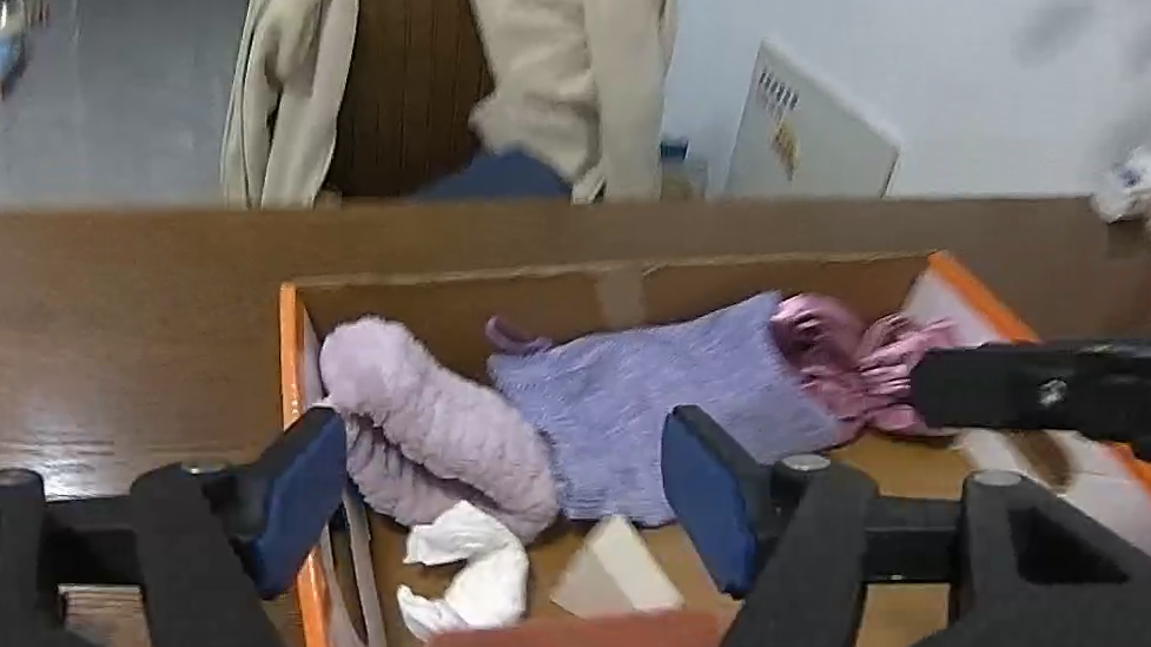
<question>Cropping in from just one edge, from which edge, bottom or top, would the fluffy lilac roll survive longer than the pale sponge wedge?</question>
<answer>bottom</answer>
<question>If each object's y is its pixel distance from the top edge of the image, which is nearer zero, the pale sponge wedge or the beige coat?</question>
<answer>the beige coat</answer>
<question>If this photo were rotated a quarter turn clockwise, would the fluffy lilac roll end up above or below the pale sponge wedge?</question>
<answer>above</answer>
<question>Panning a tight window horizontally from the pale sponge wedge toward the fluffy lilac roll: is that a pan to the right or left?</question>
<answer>left</answer>
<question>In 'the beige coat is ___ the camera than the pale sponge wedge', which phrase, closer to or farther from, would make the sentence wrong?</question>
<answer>closer to</answer>
